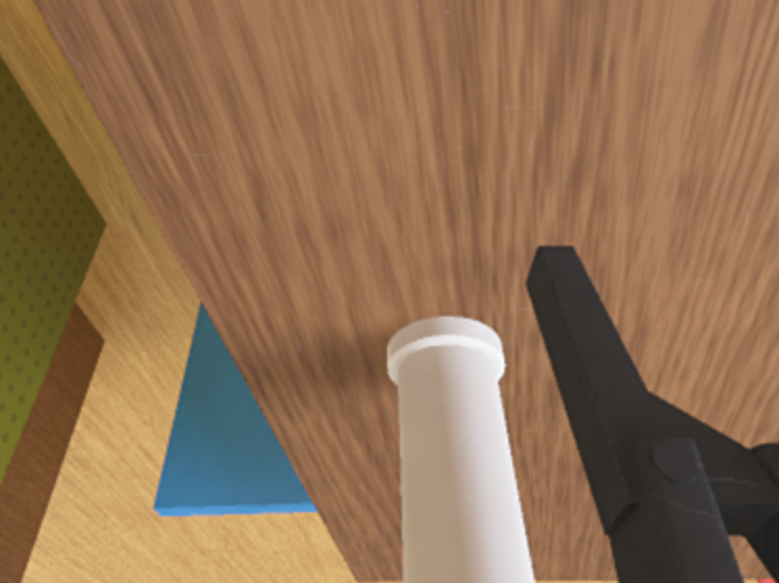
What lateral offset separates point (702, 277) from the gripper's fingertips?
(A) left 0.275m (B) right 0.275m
(B) right 0.275m
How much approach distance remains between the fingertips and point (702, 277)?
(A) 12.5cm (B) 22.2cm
(B) 22.2cm
